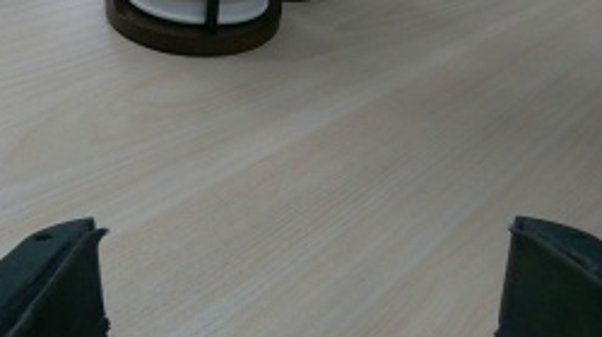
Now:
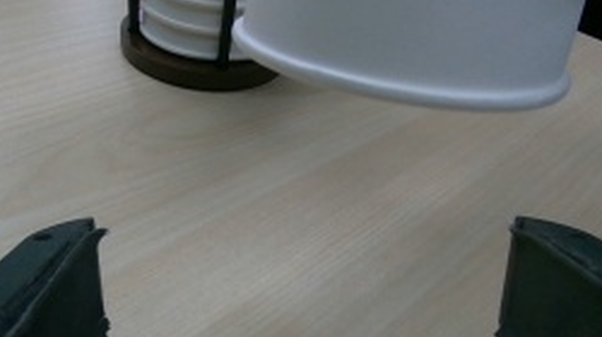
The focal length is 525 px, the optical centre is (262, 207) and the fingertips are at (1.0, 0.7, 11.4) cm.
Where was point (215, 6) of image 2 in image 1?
out of view
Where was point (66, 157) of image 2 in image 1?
[50, 128]
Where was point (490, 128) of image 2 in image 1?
[490, 88]
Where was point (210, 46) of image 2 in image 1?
[198, 10]
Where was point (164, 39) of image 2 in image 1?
[150, 3]
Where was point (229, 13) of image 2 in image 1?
out of view
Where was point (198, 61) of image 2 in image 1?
[186, 25]
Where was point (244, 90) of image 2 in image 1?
[235, 54]
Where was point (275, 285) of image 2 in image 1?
[269, 254]
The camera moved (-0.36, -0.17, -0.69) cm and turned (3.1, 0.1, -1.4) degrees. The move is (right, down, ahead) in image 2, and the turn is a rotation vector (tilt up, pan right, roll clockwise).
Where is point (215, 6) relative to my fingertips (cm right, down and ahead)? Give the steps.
In image 1: out of view, so can't triangulate
Depth by eye ≈ 27.5 cm
Right of the camera = (x - centre x) × depth / focal length = (215 - 262) × 27.5 / 525 = -2.5 cm
Down from the camera = (y - centre y) × depth / focal length = (6 - 207) × 27.5 / 525 = -10.5 cm
From the fingertips = (right, down, depth) - fingertips = (-2.5, -10.5, 27.5) - (1.0, 0.7, 11.4) = (-3.5, -11.2, 16.1) cm
Between the fingers? no
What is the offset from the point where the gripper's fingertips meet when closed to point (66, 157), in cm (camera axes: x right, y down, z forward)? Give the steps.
In image 1: (50, 128)
Lens distortion: small
Without the rotation = (50, 128) rotated by (-3.1, -0.1, 1.4) degrees = (52, 152)
Disparity in x = 52 - 66 = -14 px
Pixels from centre = 52 - 262 = -210 px
Depth = (focal length × move right - pixels from centre × move ahead) / disparity = (525 × (-0.36) - (-210) × (-0.69)) / (-14) = (-189 - 144.9) / (-14) = -333.9 / (-14) = 23.8 cm
Right of the camera = (x - centre x) × depth / focal length = (66 - 262) × 23.8 / 525 = -8.9 cm
Down from the camera = (y - centre y) × depth / focal length = (157 - 207) × 23.8 / 525 = -2.3 cm
From the fingertips = (right, down, depth) - fingertips = (-8.9, -2.3, 23.8) - (1.0, 0.7, 11.4) = (-9.9, -3.0, 12.4) cm
Between the fingers? no
